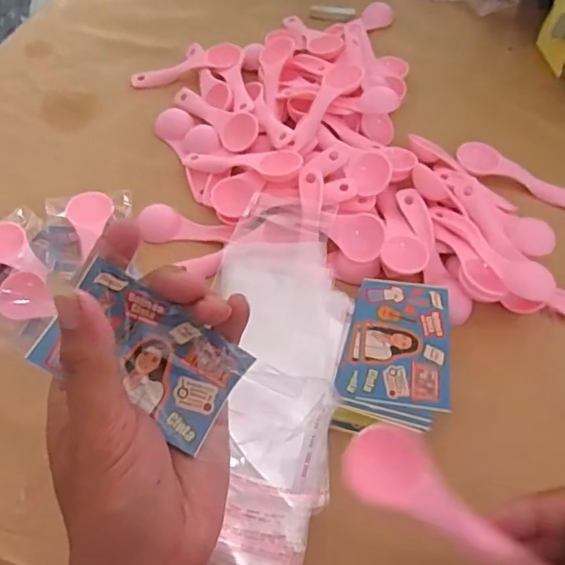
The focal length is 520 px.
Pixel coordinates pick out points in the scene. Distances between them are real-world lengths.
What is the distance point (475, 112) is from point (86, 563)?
19.36 inches

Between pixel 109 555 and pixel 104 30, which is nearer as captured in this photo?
pixel 109 555

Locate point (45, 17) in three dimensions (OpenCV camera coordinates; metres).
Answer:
(-0.259, -0.289, 0.566)

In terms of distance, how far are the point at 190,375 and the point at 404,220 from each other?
0.747 feet

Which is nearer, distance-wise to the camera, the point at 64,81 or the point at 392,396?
the point at 392,396

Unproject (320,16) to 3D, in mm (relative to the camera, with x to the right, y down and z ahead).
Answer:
(43, -303, 588)

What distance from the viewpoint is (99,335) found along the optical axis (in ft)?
0.698

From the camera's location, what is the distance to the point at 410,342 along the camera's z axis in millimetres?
350

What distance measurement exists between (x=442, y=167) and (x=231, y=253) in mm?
199

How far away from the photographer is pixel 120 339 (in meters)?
0.248

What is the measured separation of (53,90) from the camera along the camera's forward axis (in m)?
0.513

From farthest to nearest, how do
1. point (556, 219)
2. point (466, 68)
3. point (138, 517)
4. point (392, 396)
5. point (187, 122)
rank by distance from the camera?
point (466, 68) > point (187, 122) > point (556, 219) > point (392, 396) > point (138, 517)

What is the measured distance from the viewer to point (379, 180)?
1.348 feet

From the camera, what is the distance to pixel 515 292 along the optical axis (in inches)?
14.14

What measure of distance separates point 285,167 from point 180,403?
22.7 centimetres

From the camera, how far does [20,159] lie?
0.464 m

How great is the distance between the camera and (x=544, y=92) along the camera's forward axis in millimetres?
527

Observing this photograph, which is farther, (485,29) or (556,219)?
(485,29)

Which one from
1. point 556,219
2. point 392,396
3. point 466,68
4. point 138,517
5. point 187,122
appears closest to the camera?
point 138,517

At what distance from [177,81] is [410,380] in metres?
0.378

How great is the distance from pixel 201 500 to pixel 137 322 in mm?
88

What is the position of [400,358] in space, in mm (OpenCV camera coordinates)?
(79, 50, 344)

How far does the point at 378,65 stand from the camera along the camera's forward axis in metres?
0.516
